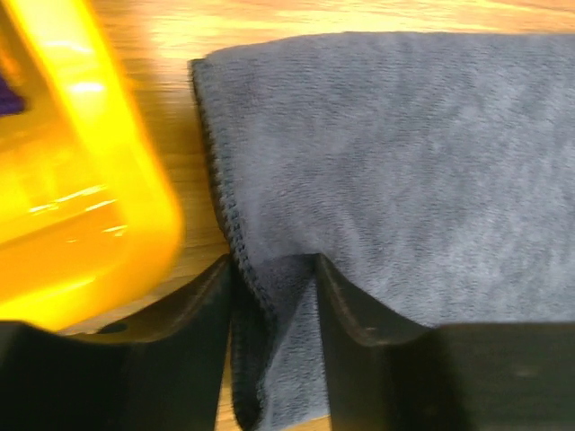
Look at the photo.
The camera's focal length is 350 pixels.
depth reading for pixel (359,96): 139 mm
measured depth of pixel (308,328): 151 mm
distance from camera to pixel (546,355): 32 mm
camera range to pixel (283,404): 155 mm
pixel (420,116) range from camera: 148 mm
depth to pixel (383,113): 143 mm
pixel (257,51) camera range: 128 mm
